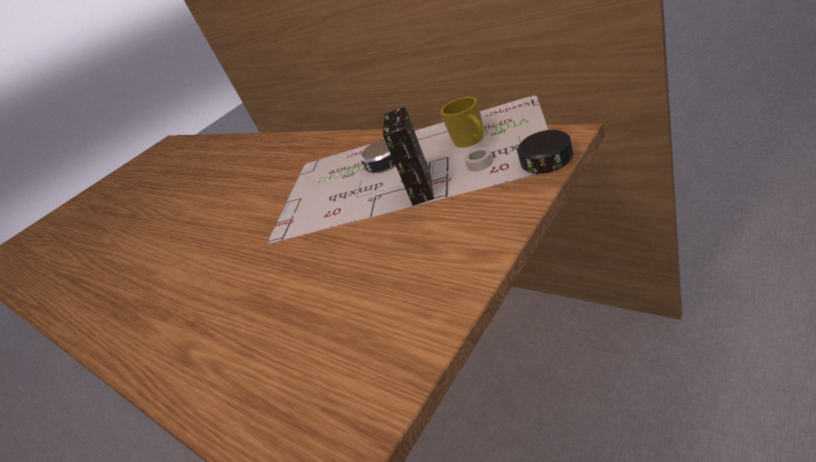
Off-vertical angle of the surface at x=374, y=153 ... 89 deg
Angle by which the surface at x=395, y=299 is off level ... 0 deg
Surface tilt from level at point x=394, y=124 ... 0 deg
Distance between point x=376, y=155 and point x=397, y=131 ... 214 millimetres
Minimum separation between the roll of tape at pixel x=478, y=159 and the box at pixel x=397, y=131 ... 67 millimetres
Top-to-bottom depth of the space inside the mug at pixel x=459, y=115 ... 70 millimetres
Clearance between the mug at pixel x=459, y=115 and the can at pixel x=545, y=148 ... 89 millimetres
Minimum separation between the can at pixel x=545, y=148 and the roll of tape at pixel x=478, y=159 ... 54 millimetres
